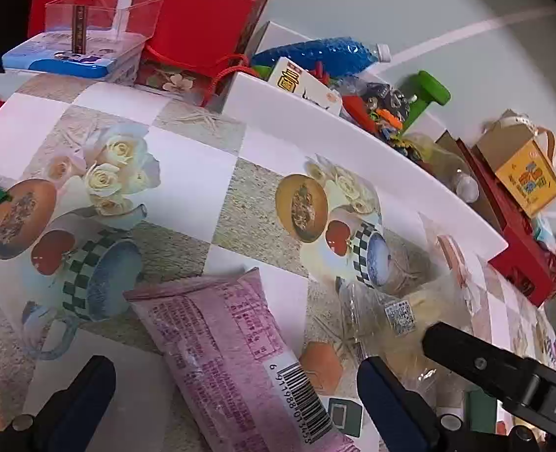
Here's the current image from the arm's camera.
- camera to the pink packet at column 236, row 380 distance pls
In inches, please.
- Depth: 3.7 inches.
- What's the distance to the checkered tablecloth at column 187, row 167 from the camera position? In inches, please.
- 7.0 inches from the camera.
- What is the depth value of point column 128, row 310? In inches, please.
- Roughly 4.8 inches from the viewpoint.
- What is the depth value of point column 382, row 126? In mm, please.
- 409 millimeters.
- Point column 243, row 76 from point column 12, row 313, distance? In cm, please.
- I get 23.6 centimeters.
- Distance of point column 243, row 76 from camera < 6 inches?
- No
